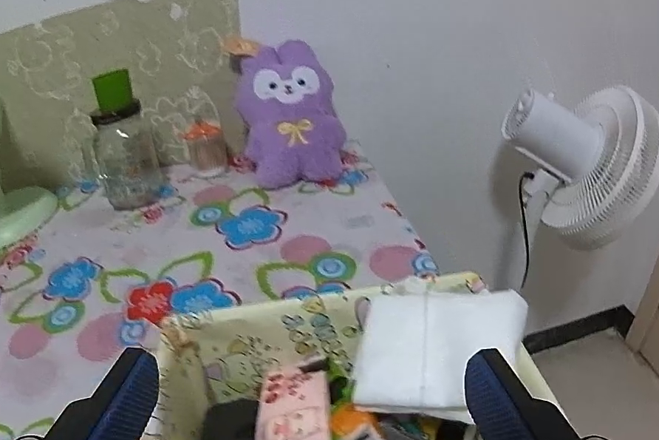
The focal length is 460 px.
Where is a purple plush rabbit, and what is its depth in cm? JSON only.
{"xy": [283, 95], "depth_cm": 59.2}
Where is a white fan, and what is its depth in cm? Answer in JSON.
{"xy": [603, 151], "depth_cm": 59.5}
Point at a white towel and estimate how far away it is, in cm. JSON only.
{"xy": [418, 342], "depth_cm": 22.0}
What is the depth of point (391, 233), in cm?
49.7
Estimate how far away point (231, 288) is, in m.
0.44
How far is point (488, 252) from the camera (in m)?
0.94
